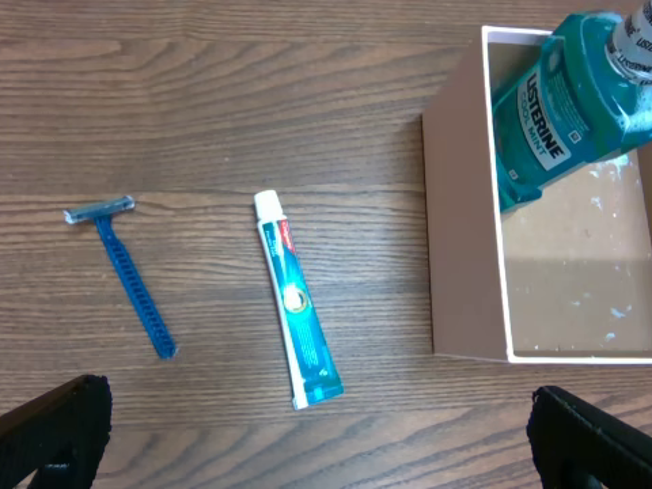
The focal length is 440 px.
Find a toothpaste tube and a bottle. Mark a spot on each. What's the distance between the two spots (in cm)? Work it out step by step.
Toothpaste tube: pixel (318, 386), depth ≈ 28.6 cm
Bottle: pixel (577, 113), depth ≈ 22.2 cm
Gap across the image ≈ 20.6 cm
Depth gap = 28.6 - 22.2 = 6.4 cm
Total distance = √(gap across the image² + depth gap²) = √(20.6² + 6.4²) = 21.6 cm
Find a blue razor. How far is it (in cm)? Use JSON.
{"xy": [101, 211], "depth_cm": 29.1}
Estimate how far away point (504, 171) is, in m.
0.296
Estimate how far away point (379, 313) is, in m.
0.309
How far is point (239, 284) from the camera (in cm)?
30.2
